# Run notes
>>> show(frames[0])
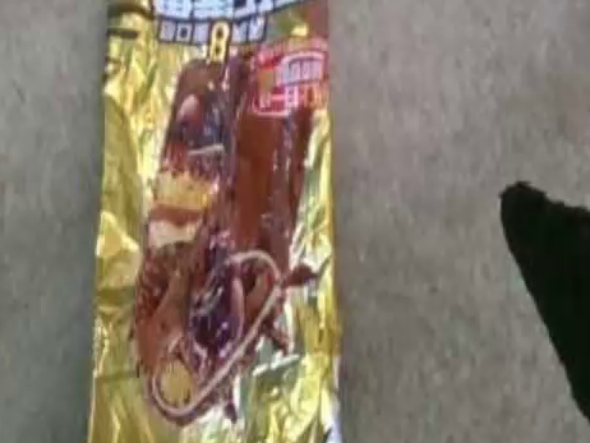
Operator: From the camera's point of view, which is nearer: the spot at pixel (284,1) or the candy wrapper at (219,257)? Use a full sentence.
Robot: Checking the spot at pixel (284,1) against the candy wrapper at (219,257), the one with less depth is the candy wrapper at (219,257).
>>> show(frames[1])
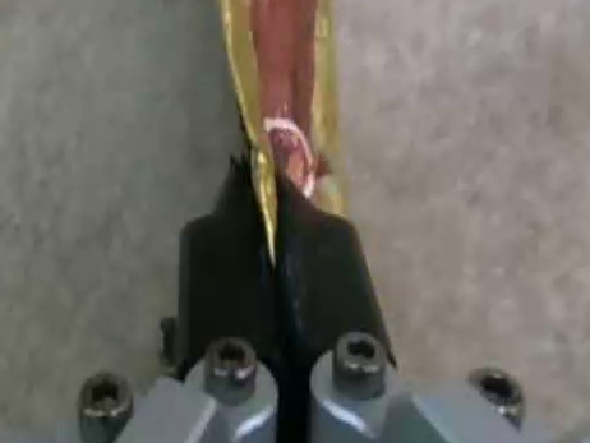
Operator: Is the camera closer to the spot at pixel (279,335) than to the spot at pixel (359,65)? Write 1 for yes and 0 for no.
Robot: 1
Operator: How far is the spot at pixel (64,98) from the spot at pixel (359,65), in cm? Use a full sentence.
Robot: From the spot at pixel (64,98) to the spot at pixel (359,65) it is 8cm.
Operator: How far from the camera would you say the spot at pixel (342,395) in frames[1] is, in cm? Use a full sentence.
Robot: The image puts the spot at pixel (342,395) in frames[1] at a depth of 10cm.
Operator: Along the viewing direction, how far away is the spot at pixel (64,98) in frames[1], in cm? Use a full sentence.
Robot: The spot at pixel (64,98) in frames[1] has a depth from the camera of 15cm.
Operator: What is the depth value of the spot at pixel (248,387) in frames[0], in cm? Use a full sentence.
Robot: The distance between the lens and the spot at pixel (248,387) in frames[0] is 17cm.
